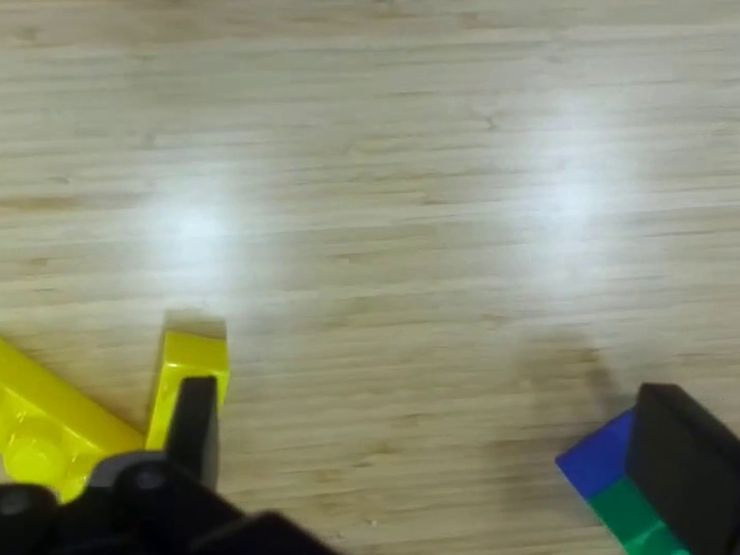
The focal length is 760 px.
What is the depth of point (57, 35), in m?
0.328
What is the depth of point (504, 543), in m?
0.460
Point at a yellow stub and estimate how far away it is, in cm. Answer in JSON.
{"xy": [194, 357], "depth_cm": 35.8}
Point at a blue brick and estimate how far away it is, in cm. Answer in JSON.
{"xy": [592, 460], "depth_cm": 42.4}
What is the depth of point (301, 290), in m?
0.385
